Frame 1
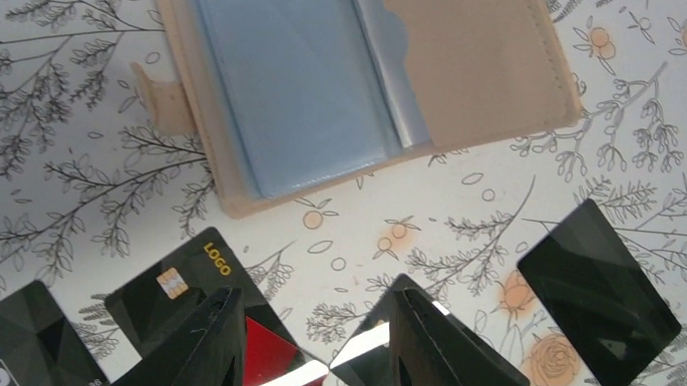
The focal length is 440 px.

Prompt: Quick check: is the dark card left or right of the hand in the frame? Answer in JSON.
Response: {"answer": "right"}

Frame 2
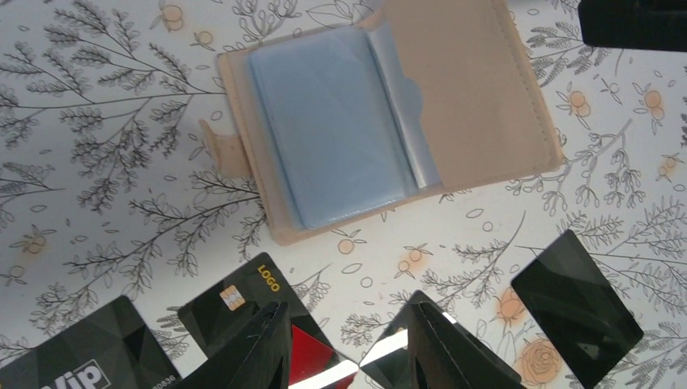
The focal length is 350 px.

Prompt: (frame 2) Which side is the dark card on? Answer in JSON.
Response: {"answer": "right"}

